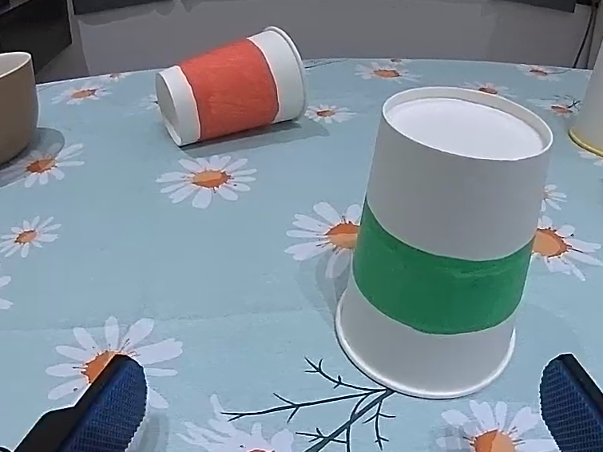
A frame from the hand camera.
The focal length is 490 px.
Suppose the orange-banded cup at x=231, y=85 and the green-banded cup at x=446, y=253 traded spots. Would the orange-banded cup at x=231, y=85 then be farther from the camera than the green-banded cup at x=446, y=253?
1: no
2: yes
Answer:
1
Reading the picture like a line of English text, which of the orange-banded cup at x=231, y=85 or the green-banded cup at x=446, y=253 would you reach last?
1: the orange-banded cup
2: the green-banded cup
Answer:
2
In a left-right mirrored copy of the photo, which side of the orange-banded cup at x=231, y=85 is the green-banded cup at x=446, y=253 on, right or left?
1: left
2: right
Answer:
1
A helper must lay a rope straight from the camera to one object. Which requires the shortest rope, the green-banded cup at x=446, y=253 or the orange-banded cup at x=231, y=85?
1: the orange-banded cup
2: the green-banded cup
Answer:
2
Scanning the photo bottom row first and moving up, which gets encountered earlier, the orange-banded cup at x=231, y=85 or the green-banded cup at x=446, y=253?
1: the orange-banded cup
2: the green-banded cup
Answer:
2
